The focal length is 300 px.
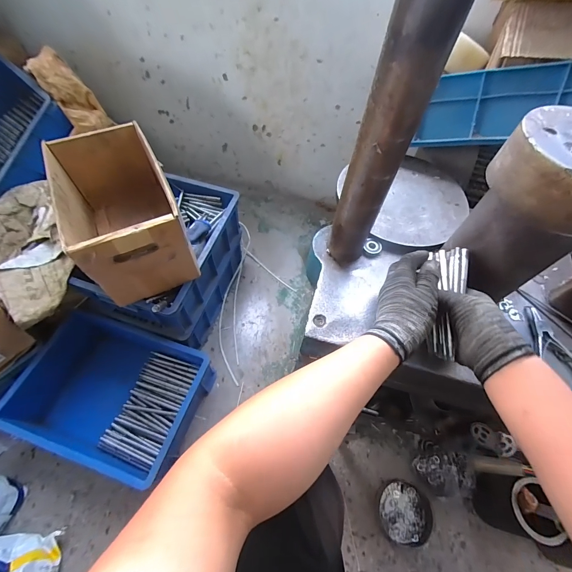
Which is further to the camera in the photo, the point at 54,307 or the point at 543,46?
the point at 54,307

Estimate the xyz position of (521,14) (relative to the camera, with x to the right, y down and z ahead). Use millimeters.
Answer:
(399, -459, 504)

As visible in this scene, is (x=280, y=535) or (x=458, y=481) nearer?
(x=280, y=535)

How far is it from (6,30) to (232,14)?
763mm

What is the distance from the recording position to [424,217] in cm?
57.9

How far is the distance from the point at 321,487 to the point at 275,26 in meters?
1.017

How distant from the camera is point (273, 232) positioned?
112.8 cm

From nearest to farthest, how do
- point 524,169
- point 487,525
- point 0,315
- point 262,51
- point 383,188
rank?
point 524,169 < point 383,188 < point 0,315 < point 487,525 < point 262,51

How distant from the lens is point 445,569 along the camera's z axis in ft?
2.186

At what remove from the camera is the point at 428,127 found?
604 millimetres

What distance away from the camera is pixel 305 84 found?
868 millimetres

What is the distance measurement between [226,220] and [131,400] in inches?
20.75

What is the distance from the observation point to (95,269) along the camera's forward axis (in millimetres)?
522

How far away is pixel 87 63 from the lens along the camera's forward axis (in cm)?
98.5

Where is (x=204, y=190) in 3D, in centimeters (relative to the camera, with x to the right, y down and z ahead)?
(-23.3, -27.3, 85.0)

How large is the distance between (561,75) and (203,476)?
781mm

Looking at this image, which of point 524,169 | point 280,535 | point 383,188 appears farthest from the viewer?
point 383,188

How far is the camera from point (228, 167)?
1187mm

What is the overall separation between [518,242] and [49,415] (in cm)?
103.4

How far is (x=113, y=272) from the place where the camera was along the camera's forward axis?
544 mm

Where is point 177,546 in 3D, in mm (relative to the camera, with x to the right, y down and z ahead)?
(-74, 178, 203)

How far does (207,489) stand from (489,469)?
81.8cm

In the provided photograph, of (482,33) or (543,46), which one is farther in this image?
(482,33)
